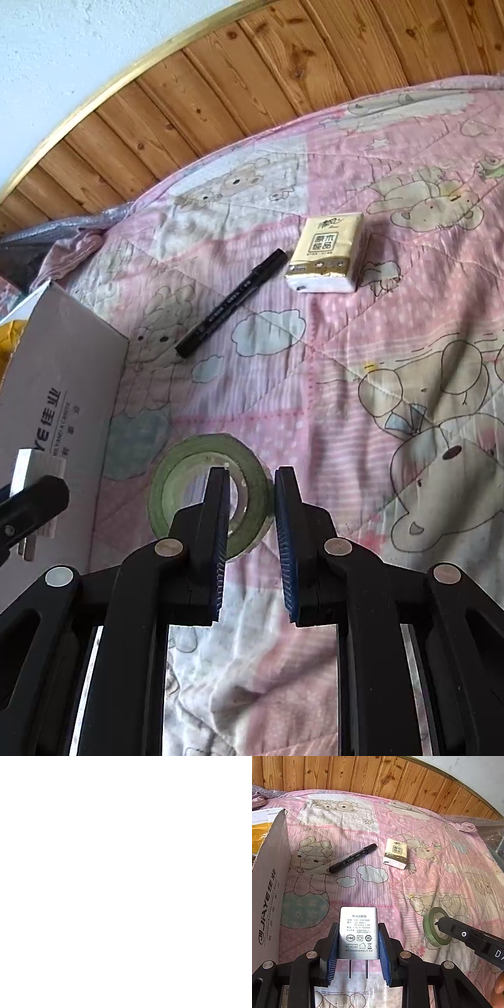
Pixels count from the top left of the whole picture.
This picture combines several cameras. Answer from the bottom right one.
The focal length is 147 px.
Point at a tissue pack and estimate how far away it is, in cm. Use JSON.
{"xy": [395, 853], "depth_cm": 31.8}
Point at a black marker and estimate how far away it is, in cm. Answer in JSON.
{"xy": [352, 858], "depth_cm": 30.7}
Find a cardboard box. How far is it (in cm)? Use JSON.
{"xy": [262, 908], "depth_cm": 14.6}
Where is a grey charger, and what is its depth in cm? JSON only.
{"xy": [358, 934], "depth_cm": 10.5}
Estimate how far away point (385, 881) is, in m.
0.304
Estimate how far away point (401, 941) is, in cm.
23.7
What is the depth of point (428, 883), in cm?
32.2
